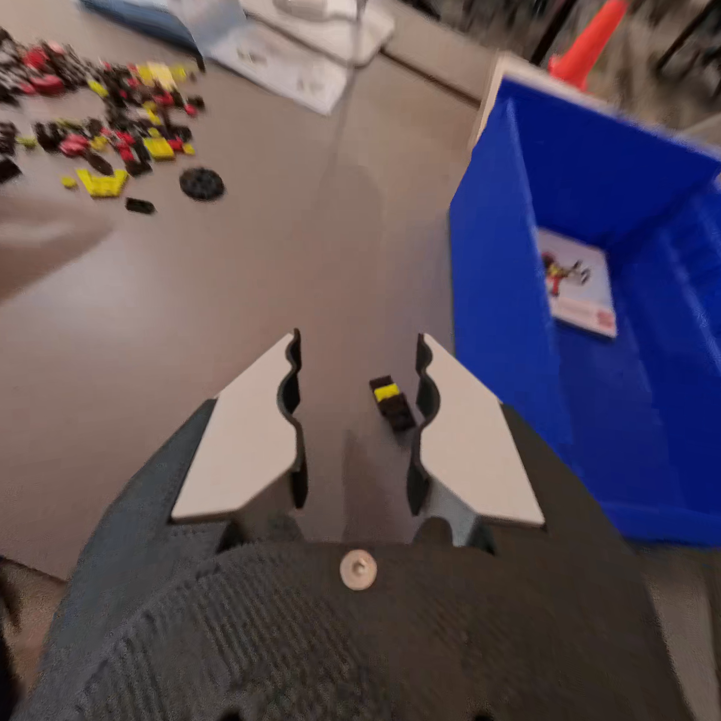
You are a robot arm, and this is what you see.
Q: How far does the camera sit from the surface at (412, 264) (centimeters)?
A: It's 27 cm away.
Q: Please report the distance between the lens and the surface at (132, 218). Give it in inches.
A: Maybe 9 in.
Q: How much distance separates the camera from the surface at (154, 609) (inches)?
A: 2 in, roughly.
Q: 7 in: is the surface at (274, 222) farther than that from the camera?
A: Yep.
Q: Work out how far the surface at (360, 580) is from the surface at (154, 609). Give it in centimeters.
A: Roughly 3 cm.
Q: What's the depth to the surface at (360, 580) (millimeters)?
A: Roughly 53 mm.
